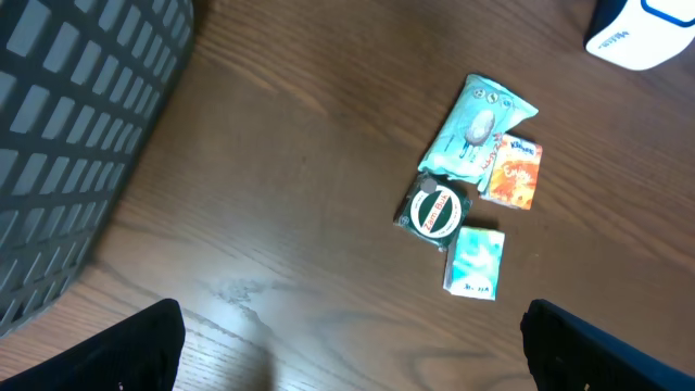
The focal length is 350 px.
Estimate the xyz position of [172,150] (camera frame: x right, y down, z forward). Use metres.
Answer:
(-0.189, -0.049, 0.372)

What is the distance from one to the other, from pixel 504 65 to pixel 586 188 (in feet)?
0.589

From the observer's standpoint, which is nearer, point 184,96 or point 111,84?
point 111,84

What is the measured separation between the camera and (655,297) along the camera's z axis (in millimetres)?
434

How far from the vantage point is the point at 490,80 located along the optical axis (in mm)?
393

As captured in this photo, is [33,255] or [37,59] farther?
[33,255]

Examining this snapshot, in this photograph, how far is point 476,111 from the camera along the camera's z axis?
379 mm

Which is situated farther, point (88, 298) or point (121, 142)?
point (88, 298)

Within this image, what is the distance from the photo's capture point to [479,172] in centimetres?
37.7

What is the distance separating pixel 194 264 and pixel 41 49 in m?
0.247

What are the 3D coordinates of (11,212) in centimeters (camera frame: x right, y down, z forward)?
(-19.6, 0.9, 20.1)

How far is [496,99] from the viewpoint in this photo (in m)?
0.378

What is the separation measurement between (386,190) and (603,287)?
29.5 centimetres

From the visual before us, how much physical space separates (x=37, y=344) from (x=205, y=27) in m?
0.371

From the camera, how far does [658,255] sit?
1.428 ft

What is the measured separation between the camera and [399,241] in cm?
39.8

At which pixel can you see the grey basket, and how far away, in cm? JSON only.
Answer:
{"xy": [65, 129], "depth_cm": 21.7}

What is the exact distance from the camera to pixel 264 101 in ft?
1.258
